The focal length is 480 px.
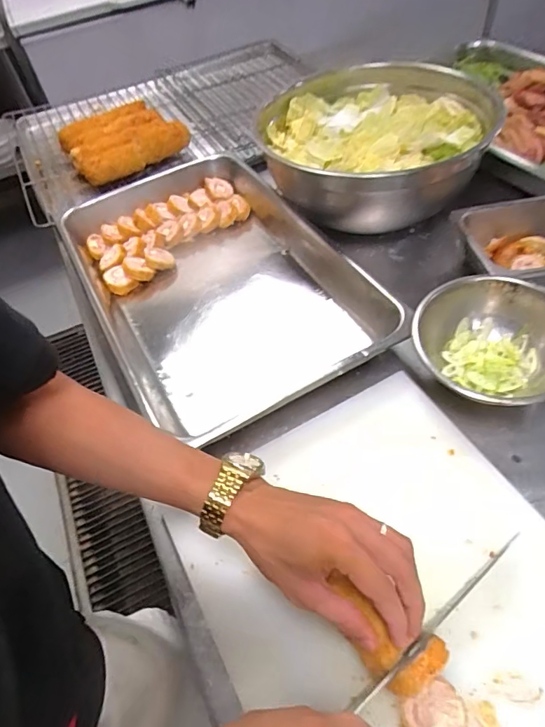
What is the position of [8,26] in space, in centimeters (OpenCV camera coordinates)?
(-99.2, -126.6, 180.0)

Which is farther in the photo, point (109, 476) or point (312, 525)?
point (109, 476)

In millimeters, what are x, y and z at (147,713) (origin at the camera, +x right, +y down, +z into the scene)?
(-99, 277, 380)

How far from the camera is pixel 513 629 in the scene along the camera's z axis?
392mm

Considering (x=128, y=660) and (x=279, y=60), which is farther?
(x=279, y=60)

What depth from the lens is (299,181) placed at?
0.67 m

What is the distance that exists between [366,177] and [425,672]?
21.05 inches

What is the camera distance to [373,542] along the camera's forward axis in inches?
13.84

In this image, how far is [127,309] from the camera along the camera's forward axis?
725 millimetres

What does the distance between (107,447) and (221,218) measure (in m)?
0.55

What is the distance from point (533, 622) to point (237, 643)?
248 mm

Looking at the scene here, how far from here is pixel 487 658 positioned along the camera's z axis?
1.258 ft

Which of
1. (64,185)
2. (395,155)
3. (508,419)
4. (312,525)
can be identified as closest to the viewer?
(312,525)

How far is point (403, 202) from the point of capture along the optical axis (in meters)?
0.66

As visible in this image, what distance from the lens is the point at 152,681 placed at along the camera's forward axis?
1.311 ft

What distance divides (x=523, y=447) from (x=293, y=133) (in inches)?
24.59

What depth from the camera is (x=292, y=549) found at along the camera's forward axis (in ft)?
1.14

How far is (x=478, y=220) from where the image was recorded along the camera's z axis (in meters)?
0.69

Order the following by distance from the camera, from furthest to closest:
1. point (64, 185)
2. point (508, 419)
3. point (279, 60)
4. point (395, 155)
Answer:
point (279, 60) → point (64, 185) → point (395, 155) → point (508, 419)

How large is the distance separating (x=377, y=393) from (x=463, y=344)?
0.428 ft

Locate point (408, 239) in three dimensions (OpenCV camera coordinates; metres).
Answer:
(0.217, -0.199, 0.767)

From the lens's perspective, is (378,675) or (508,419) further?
(508,419)

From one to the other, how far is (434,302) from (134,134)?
685 millimetres
